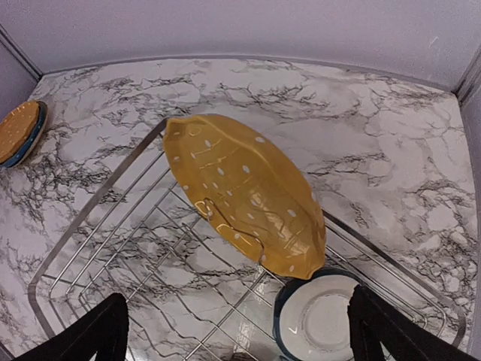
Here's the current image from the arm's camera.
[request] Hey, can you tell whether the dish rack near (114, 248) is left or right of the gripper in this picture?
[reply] left
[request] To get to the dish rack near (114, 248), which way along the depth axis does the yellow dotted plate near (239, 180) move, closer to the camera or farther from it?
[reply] farther
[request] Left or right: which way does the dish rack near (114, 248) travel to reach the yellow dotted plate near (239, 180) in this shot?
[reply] right
